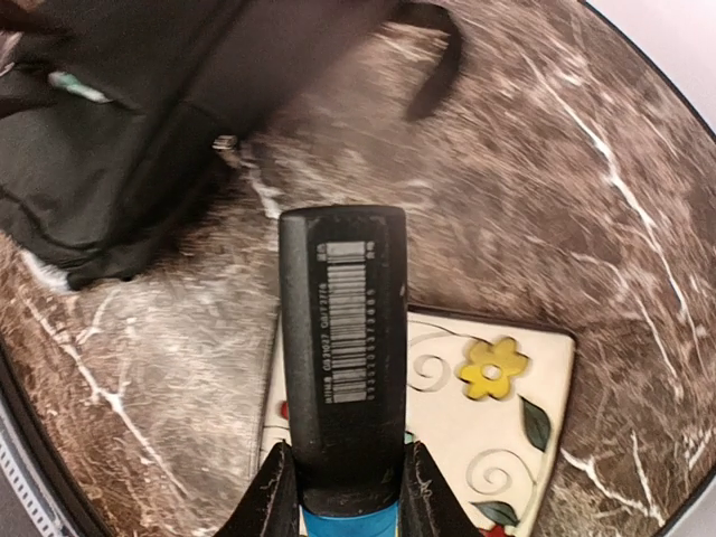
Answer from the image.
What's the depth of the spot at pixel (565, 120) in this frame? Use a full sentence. Judging by eye, the spot at pixel (565, 120) is 26.7 cm from the camera.
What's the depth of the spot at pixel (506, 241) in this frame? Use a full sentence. The z-distance from the camera to the spot at pixel (506, 241) is 26.1 cm.
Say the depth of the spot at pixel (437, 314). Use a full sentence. The spot at pixel (437, 314) has a depth from the camera of 24.4 cm.
